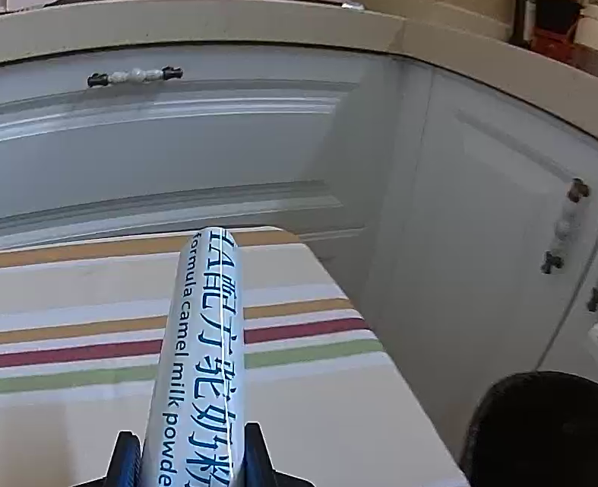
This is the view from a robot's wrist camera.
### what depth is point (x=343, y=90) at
Point (x=343, y=90) sits about 69.7 centimeters away.

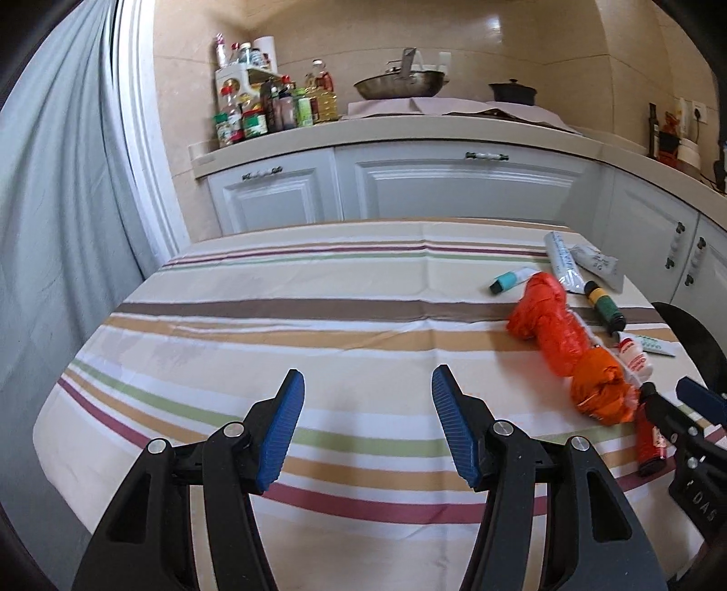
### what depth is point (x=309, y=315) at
Point (x=309, y=315) sits about 26.0 centimeters away.

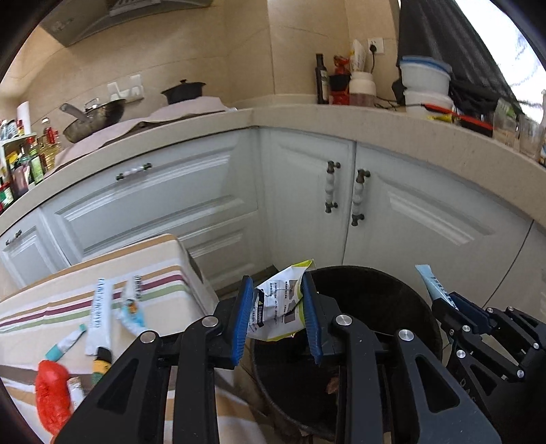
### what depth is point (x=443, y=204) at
Point (x=443, y=204) sits about 24.0 centimeters away.

